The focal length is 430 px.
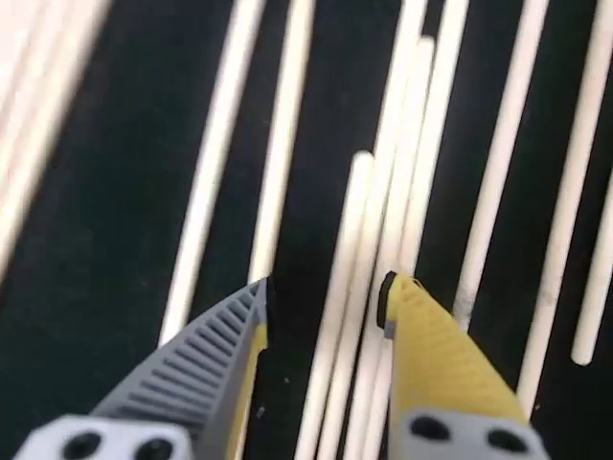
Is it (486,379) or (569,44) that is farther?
(569,44)

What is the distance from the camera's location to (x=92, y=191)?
0.13 m

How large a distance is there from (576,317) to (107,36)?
0.541ft

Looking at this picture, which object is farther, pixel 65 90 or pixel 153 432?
pixel 65 90

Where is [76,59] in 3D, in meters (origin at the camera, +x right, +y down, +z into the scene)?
(-0.059, -0.044, 0.117)

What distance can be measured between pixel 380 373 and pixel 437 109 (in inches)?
3.32

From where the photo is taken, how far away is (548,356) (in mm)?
145

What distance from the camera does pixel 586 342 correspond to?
0.469 feet

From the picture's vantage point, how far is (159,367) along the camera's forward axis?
93 mm

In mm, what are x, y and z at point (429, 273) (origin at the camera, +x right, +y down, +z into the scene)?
(42, 15, 137)

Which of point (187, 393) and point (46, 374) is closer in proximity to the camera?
point (187, 393)

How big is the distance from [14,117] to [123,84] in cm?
3.1

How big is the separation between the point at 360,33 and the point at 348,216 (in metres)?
0.05

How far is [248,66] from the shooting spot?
120 mm

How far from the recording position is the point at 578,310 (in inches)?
5.61

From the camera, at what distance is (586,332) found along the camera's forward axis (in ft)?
0.47

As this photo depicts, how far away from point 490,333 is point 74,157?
0.14 meters

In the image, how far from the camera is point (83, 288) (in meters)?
0.13

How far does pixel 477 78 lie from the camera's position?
0.405 feet

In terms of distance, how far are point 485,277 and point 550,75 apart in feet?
0.20

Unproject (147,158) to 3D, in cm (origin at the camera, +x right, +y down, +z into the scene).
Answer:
(-4.2, -1.9, 12.4)
